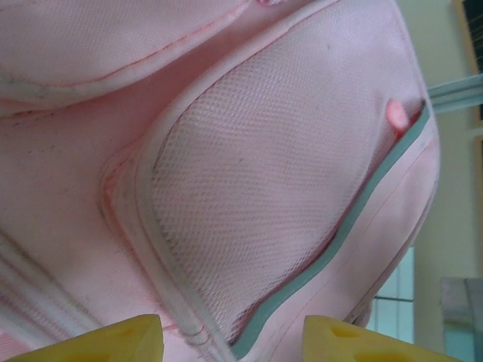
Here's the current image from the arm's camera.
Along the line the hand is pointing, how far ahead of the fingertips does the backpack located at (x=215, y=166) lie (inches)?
1.4
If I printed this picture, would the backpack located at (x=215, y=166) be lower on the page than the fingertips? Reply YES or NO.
NO
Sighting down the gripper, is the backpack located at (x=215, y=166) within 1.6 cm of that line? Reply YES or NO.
NO
